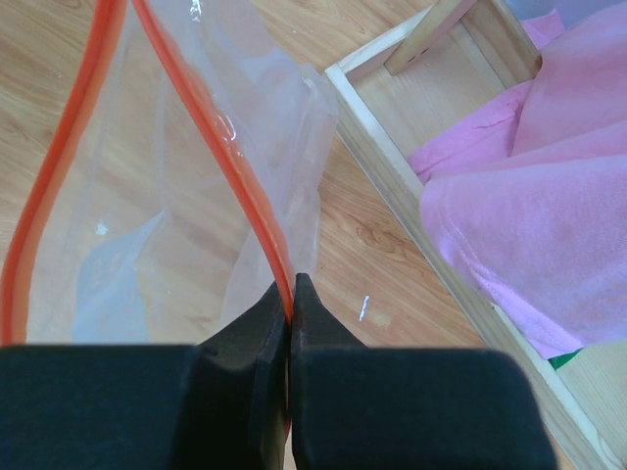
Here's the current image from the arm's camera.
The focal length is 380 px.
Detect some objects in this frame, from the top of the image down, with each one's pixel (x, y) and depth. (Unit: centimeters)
1. wooden box: [424, 74], 43.1 cm
2. pink cloth: [525, 197], 15.9 cm
3. green object: [556, 362], 40.7 cm

